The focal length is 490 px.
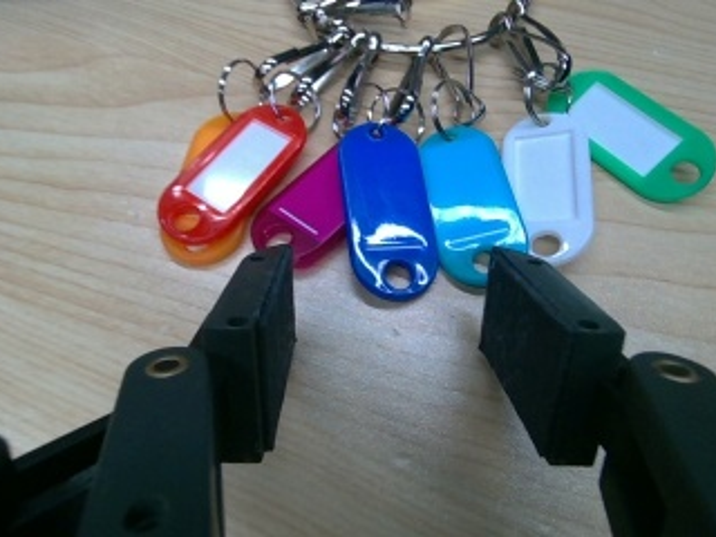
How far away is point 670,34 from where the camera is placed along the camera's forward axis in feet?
0.534

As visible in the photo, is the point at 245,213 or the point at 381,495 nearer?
the point at 381,495

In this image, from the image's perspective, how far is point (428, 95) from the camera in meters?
0.149

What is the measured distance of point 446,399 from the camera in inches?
4.17

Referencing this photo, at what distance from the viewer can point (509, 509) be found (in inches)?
3.80

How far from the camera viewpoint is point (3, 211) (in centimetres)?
12.7

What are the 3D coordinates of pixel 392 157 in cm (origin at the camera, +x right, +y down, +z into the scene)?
(0.9, -2.8, 12.3)

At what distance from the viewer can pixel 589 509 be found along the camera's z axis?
0.097m

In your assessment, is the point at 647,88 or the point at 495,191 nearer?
the point at 495,191

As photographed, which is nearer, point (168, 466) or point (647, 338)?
point (168, 466)

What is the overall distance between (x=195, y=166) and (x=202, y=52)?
0.183ft

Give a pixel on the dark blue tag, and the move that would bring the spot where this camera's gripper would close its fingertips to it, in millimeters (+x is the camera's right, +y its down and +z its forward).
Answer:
(388, 209), offset (0, -21, 5)

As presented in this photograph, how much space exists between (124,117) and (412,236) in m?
0.095

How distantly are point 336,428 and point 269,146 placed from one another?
0.238 ft

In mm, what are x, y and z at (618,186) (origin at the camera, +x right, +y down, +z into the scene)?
(71, -22, 133)

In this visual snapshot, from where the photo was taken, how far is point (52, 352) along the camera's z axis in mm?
109

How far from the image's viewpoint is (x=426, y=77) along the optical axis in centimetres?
15.3
